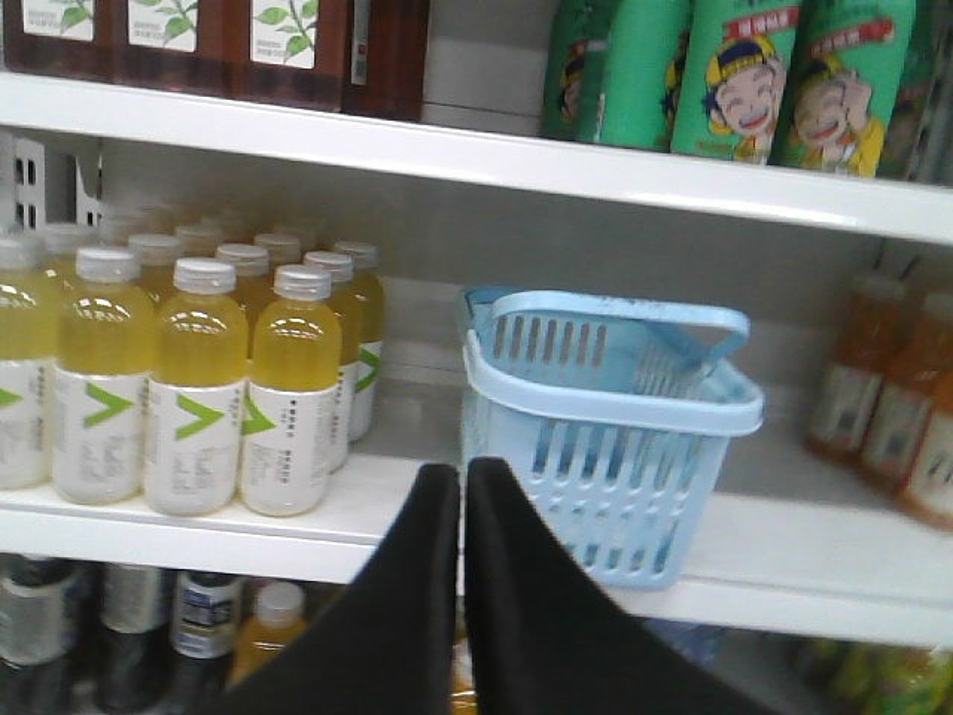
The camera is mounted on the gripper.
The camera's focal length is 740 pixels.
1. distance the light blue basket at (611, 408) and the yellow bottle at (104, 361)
34 cm
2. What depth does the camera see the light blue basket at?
46 cm
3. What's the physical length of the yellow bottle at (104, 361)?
18 cm
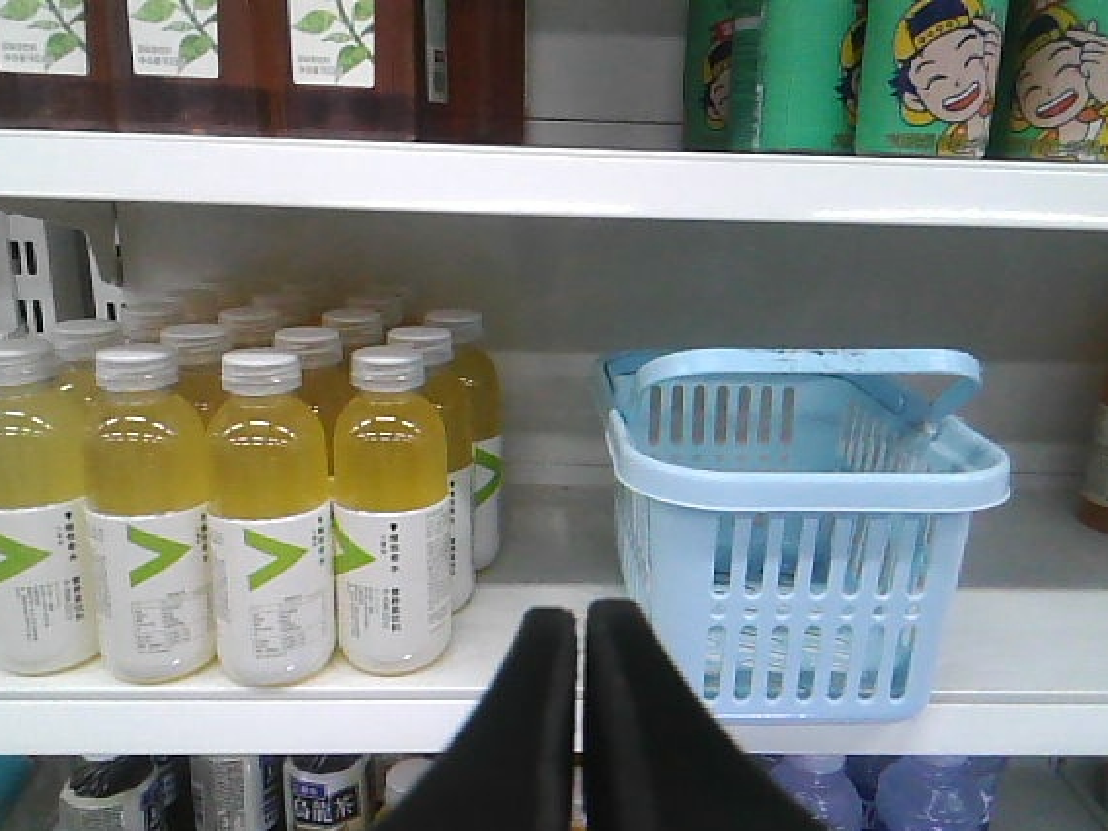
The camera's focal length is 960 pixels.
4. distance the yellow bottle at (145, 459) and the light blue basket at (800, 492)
33 cm
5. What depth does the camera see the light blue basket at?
45 cm
